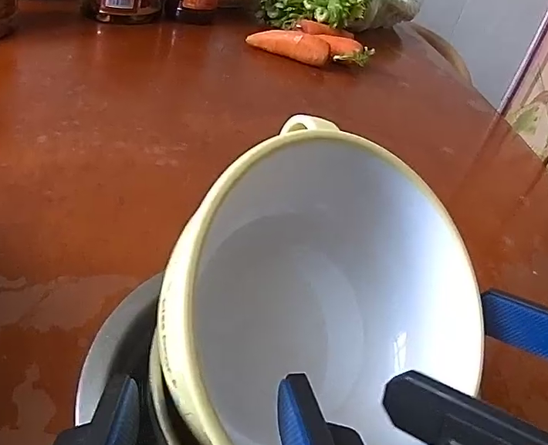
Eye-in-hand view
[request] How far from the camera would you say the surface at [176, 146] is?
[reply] 32.5 centimeters
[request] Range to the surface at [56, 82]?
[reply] 35.2 centimeters
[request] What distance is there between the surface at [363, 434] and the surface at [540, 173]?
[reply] 50.0 centimeters
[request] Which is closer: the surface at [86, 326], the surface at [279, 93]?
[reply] The surface at [86, 326]
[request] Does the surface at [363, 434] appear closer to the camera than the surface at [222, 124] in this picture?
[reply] Yep
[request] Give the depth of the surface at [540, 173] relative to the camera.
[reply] 52.5 centimeters
